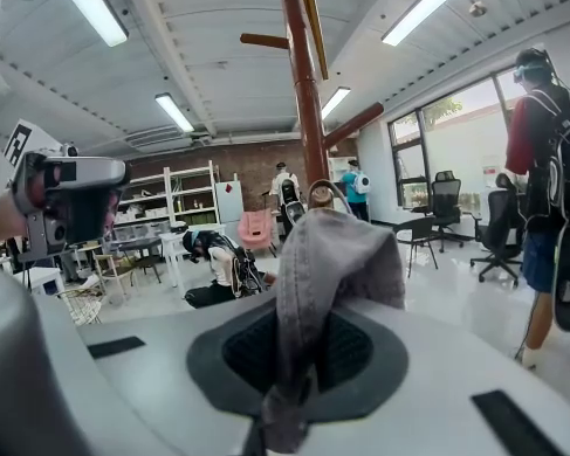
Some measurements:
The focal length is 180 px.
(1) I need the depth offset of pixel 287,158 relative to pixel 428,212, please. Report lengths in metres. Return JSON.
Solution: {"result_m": 1.73}
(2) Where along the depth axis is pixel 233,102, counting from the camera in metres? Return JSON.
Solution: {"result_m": 2.65}
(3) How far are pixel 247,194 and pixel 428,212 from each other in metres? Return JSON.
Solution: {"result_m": 3.90}
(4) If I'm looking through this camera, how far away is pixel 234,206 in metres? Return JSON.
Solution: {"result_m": 3.67}
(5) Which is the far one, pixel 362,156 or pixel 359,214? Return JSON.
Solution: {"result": "pixel 362,156"}
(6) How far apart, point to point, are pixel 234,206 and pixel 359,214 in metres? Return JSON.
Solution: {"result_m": 2.76}
